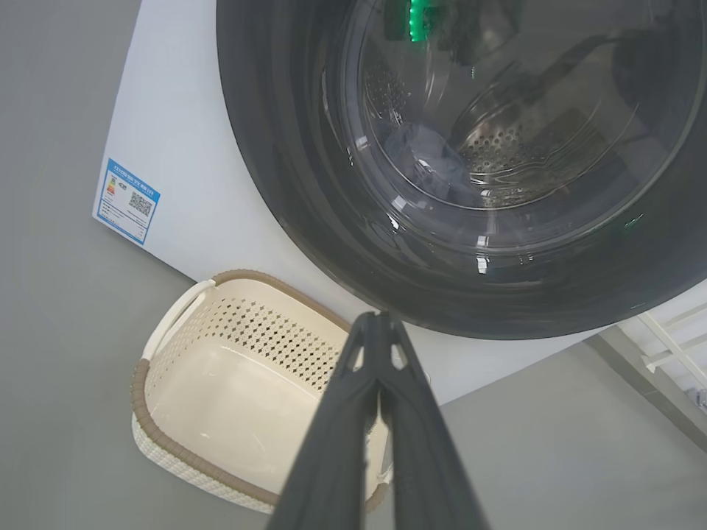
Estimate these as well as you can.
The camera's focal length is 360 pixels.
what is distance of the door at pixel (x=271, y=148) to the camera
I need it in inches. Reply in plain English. The door at pixel (x=271, y=148) sits about 13.1 inches away.
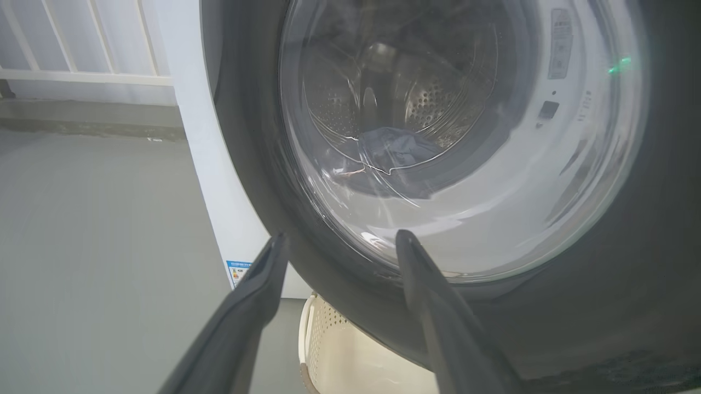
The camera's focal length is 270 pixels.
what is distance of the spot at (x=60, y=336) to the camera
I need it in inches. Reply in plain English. The spot at (x=60, y=336) sits about 18.9 inches away.
